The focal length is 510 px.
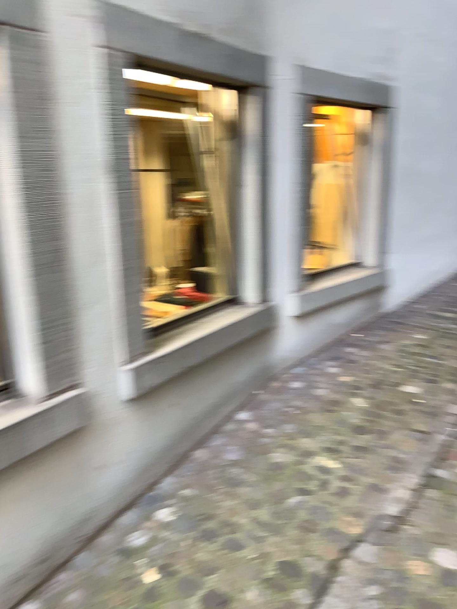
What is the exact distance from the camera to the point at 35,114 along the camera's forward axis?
160 cm

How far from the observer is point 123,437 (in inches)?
84.4

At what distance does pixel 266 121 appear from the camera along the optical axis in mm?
2861

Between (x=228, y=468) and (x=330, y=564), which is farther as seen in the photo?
(x=228, y=468)

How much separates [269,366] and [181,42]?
6.21 ft

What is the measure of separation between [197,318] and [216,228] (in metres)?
0.52

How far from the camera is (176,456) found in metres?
2.41

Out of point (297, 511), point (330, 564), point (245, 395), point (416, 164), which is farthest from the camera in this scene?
point (416, 164)

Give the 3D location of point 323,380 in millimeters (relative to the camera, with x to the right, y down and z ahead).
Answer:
(575, 495, 3037)

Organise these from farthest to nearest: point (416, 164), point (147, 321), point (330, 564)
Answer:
point (416, 164)
point (147, 321)
point (330, 564)

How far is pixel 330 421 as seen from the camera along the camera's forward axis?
2.61 m

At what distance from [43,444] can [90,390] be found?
0.88ft

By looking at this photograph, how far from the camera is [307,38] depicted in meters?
3.06

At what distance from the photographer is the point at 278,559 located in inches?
71.1

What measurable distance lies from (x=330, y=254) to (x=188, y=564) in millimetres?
2734

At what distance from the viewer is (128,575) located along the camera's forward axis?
1.77 m

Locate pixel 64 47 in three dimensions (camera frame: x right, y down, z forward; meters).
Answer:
(-0.54, -0.82, 1.67)

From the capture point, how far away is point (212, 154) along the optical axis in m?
2.73

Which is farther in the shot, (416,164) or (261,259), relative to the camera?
(416,164)

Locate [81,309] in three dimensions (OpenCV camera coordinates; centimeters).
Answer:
(-54, 4, 186)

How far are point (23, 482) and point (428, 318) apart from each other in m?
3.15

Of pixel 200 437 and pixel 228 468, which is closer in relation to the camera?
pixel 228 468

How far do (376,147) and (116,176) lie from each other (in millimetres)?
2583
